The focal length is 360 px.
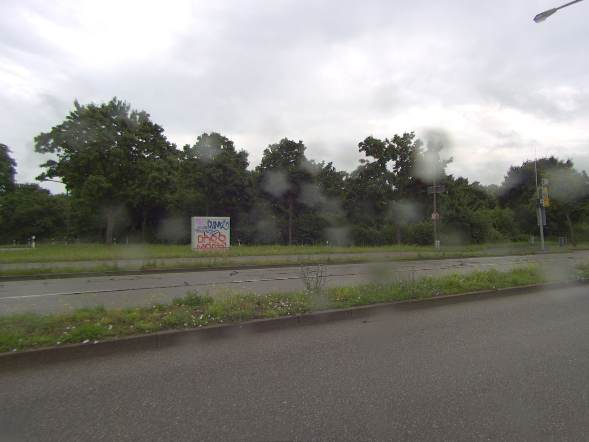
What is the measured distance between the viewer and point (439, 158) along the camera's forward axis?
119 feet

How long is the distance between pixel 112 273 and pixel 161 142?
2534cm

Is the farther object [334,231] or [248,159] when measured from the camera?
[248,159]

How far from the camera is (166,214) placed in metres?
55.3

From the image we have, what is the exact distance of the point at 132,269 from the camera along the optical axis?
12479 mm

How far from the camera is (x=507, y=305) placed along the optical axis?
22.0ft

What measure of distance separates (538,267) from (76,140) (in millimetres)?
36421

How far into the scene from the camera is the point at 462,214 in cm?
4310

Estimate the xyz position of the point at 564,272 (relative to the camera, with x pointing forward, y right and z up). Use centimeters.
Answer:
(1018, 741, -136)

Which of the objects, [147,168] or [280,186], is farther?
[280,186]

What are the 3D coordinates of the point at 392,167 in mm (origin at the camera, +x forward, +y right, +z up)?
(38217, 10216, 5401)

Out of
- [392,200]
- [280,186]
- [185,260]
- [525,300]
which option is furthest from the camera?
[392,200]

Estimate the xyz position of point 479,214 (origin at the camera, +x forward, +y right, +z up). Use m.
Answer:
(43.90, 22.04, 0.75)

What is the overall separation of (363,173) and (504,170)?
108ft

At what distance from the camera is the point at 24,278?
10508 millimetres

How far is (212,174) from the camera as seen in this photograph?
41.9 metres

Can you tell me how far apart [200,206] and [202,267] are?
38.6 meters

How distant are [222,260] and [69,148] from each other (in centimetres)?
2537

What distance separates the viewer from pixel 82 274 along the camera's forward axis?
1140cm

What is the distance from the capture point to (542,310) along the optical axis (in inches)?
256

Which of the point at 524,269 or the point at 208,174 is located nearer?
the point at 524,269

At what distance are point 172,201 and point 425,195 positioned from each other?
3348 centimetres

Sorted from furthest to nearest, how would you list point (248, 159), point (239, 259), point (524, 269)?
point (248, 159)
point (239, 259)
point (524, 269)
